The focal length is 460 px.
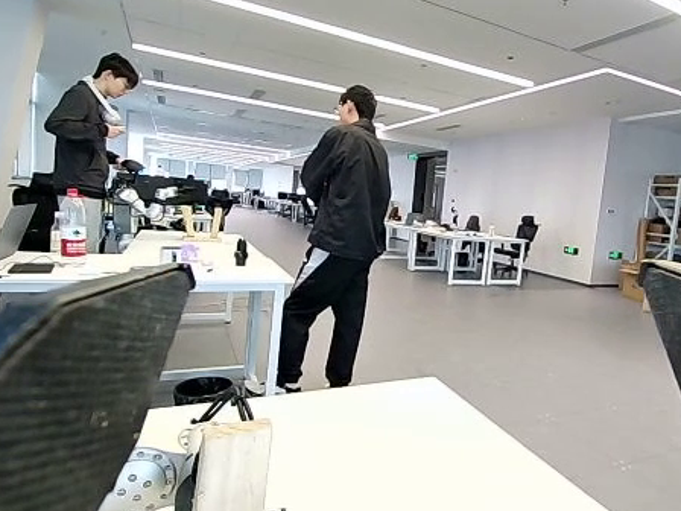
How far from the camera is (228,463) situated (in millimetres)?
281

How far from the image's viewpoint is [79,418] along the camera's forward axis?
0.231 ft

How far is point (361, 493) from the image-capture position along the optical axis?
62.7cm

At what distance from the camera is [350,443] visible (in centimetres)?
75.2

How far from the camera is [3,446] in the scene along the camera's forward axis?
0.058 meters

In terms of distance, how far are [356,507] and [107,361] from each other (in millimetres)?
608

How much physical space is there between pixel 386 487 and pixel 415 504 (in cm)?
4.9

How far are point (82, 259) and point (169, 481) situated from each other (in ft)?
6.676

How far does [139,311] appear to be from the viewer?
84mm

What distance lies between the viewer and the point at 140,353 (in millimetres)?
85

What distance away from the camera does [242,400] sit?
0.453 metres

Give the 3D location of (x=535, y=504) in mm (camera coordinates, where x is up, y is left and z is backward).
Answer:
(-334, -261, -595)

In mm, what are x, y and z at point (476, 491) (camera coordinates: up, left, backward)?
(-327, -188, -625)

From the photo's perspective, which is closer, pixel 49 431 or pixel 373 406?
pixel 49 431

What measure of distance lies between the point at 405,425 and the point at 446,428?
72 millimetres

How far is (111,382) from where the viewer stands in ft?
0.254

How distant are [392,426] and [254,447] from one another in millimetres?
570

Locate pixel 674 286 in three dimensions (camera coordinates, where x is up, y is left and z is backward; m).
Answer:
(-0.006, -0.060, -0.076)
